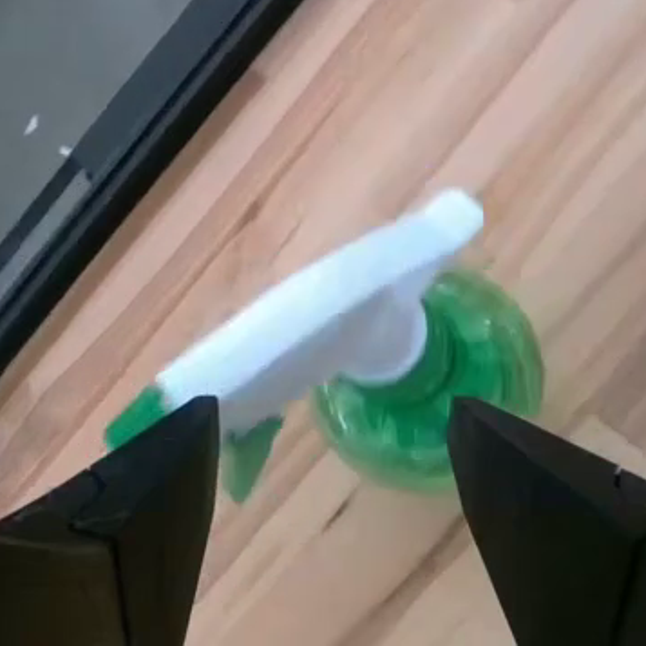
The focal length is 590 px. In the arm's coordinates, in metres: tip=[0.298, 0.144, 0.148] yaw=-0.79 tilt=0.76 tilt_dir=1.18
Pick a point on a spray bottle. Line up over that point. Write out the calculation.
Spray bottle: pixel (386, 332)
Spot straight below the gripper: (436, 485)
Error right in the picture ≈ 0.006 m, ignoring height (the point only appears left of the landing spot because of the viewpoint)
Error up in the picture ≈ 0.025 m
Picture right, in the arm's axes = (cos(yaw), sin(yaw)) = (cos(-0.79), sin(-0.79)) = (0.704, -0.710)
Picture up, in the arm's axes = (-sin(yaw), cos(yaw)) = (0.710, 0.704)
Move = error right × picture right + error up × picture up = 0.006 × (0.704, -0.710) + 0.025 × (0.710, 0.704) = (0.022, 0.013) m
New position = tip + move = (0.298, 0.144) + (0.022, 0.013) = (0.320, 0.157) m
Distance to move = √(0.022² + 0.013²) = 0.026 m
Lined up before the move (within 0.02 m)? 0.026 ≥ 0.02, so no
